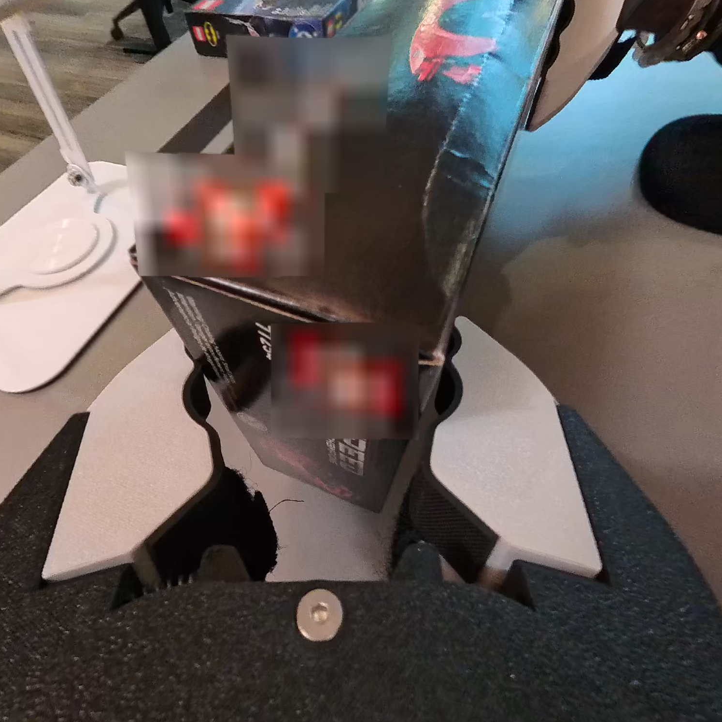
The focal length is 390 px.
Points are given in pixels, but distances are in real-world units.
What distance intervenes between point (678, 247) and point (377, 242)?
305mm

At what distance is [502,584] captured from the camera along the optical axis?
0.220 ft

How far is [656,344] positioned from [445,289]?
9.43 inches

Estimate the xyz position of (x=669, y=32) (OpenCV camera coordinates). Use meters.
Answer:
(0.200, -0.219, 0.271)

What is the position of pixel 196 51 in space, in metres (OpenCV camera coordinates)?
(-0.221, -0.412, 0.476)

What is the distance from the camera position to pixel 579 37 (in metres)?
0.203

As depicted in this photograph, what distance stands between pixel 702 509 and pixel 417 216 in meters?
0.217

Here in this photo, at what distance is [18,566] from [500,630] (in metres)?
0.069

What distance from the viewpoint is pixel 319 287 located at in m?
0.070

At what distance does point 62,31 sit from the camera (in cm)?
224.8

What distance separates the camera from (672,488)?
20.7cm

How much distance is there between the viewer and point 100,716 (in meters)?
0.041

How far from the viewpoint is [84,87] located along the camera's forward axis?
6.093ft

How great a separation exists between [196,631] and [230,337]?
0.168 ft

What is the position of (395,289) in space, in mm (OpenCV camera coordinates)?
(5, -13, 66)

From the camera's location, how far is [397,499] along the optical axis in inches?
7.97

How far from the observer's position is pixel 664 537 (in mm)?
69

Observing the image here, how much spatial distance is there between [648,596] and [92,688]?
0.073m
